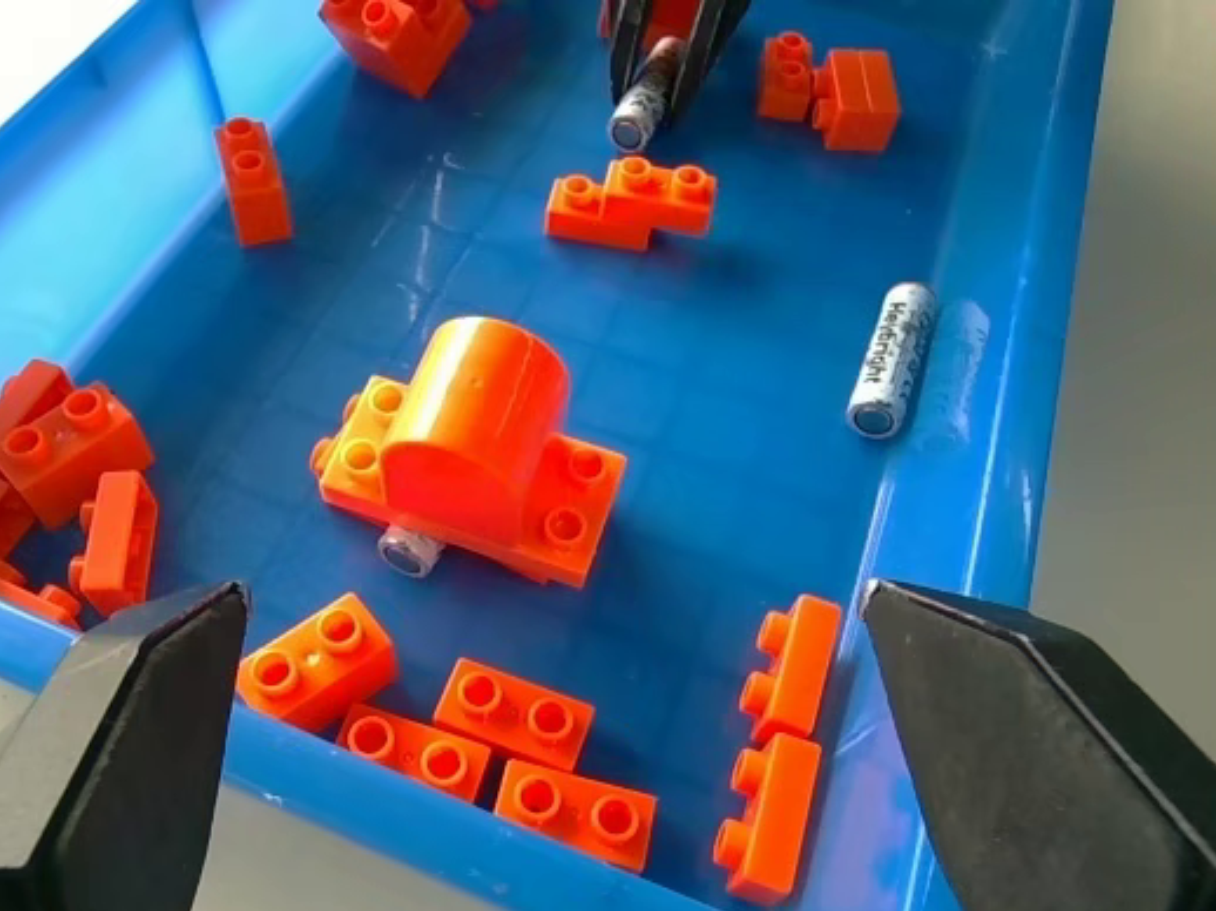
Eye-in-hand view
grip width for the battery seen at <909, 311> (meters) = 0.013
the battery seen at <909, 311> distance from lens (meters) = 0.212
